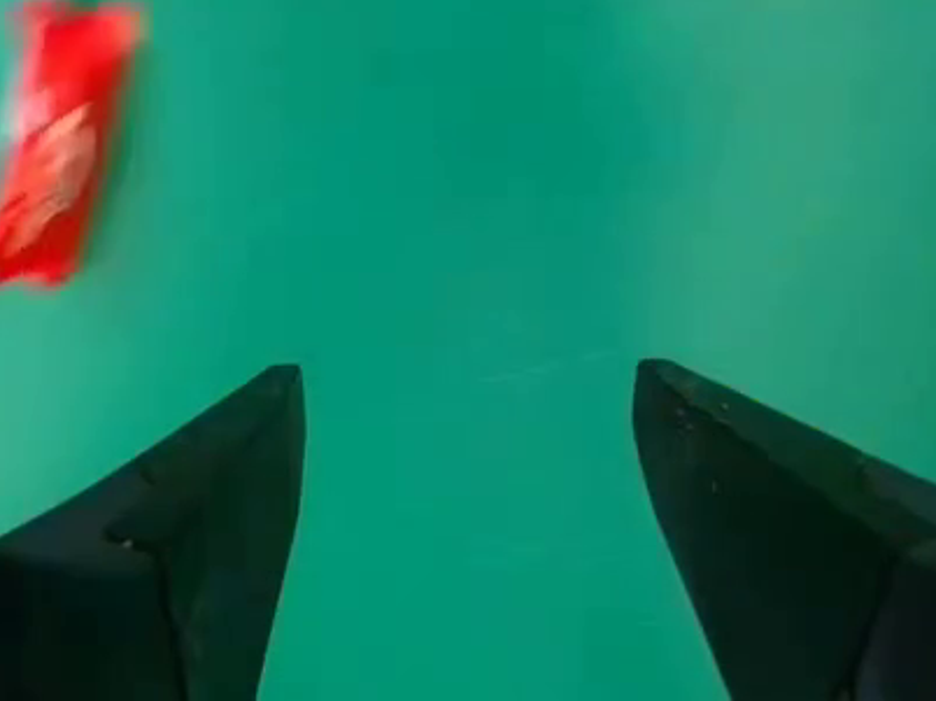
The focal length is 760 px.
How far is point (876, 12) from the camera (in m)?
0.18
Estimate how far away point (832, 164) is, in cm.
19.4
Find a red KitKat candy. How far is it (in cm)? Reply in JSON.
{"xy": [78, 38], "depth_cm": 21.8}
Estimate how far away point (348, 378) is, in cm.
24.4
